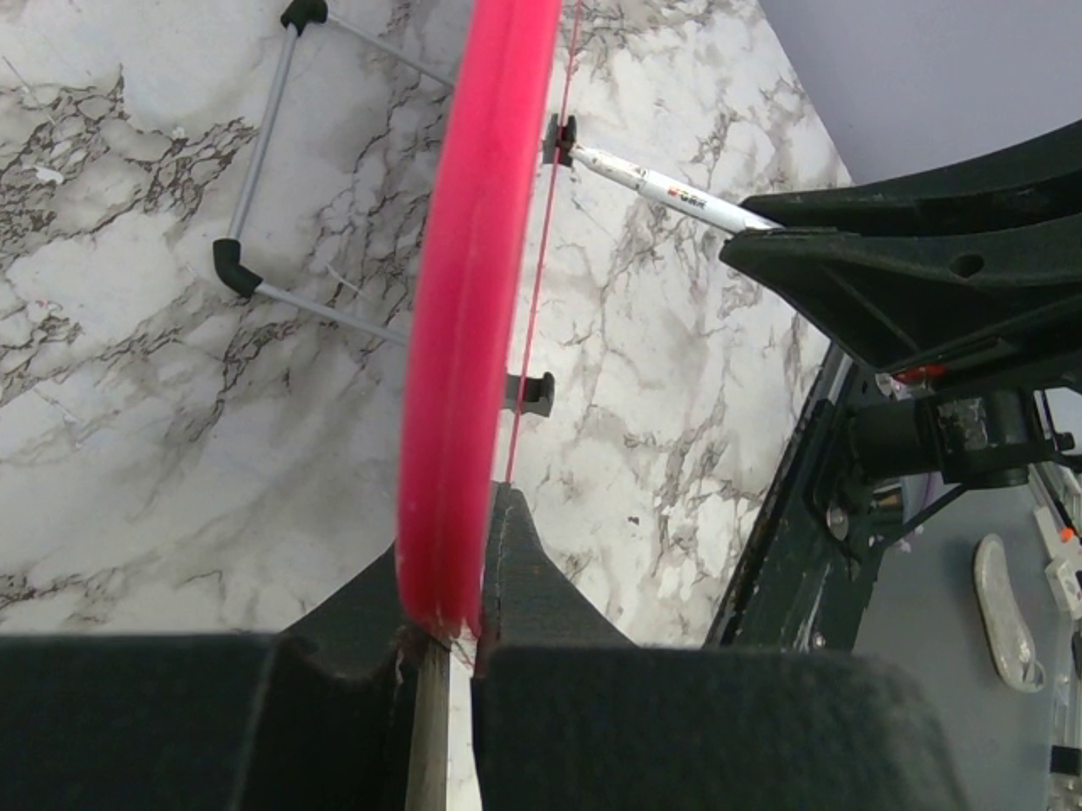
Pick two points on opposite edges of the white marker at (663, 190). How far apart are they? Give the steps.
True size ≈ 7.5 cm
Opposite edges: (570, 151), (757, 229)
Apparent size = √((757 − 570)² + (229 − 151)²) = 203 px
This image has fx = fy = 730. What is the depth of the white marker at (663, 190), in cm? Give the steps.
Depth = focal length × true size / apparent size = 730 × 7.5 / 203 = 27.0 cm
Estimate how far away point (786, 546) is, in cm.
52.2
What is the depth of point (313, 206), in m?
0.332
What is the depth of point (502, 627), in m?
0.079
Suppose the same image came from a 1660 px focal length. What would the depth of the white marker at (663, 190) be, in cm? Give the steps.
Depth = focal length × true size / apparent size = 1660 × 7.5 / 203 = 61.3 cm
